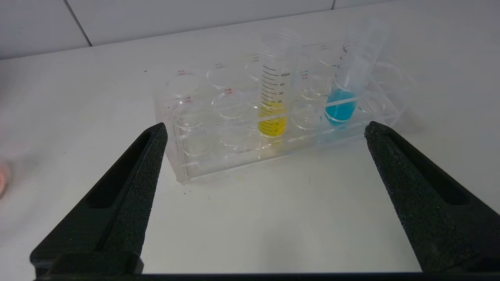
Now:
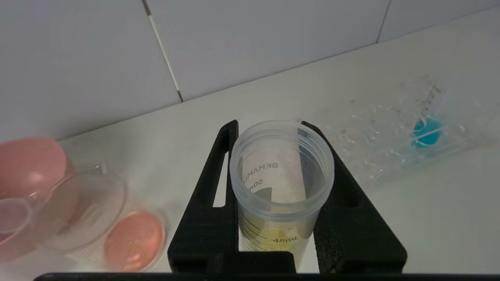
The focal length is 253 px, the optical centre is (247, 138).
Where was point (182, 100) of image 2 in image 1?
[90, 45]
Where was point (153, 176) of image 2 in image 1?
[22, 123]
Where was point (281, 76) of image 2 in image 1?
[213, 31]
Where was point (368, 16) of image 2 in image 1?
out of view
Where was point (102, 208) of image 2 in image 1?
out of view
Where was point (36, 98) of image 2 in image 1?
out of view
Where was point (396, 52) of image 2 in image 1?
[349, 23]
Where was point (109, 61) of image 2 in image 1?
out of view
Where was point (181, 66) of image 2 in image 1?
out of view
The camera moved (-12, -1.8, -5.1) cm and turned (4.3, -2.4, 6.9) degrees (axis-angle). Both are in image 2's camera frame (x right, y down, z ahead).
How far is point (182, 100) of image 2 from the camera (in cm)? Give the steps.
In image 1: (90, 45)
Lens distortion: small
Without the rotation = (90, 45) rotated by (-4.3, 2.4, -6.9) degrees = (99, 86)
Parallax in x = 99 - 182 = -83 px
Pixels from centre = 99 - 247 = -148 px
Depth = (focal length · move right - pixels from centre · move ahead) / parallax = (253 · (-12) - (-148) · (-5.1)) / (-83) = (-3036 - 754.8) / (-83) = -3790.8 / (-83) = 45.7 cm
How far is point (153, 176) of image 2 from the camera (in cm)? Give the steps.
In image 1: (22, 123)
Lens distortion: small
Without the rotation = (22, 123) rotated by (-4.3, 2.4, -6.9) degrees = (41, 168)
Parallax in x = 41 - 153 = -112 px
Pixels from centre = 41 - 247 = -206 px
Depth = (focal length · move right - pixels from centre · move ahead) / parallax = (253 · (-12) - (-206) · (-5.1)) / (-112) = (-3036 - 1050.6) / (-112) = -4086.6 / (-112) = 36.5 cm
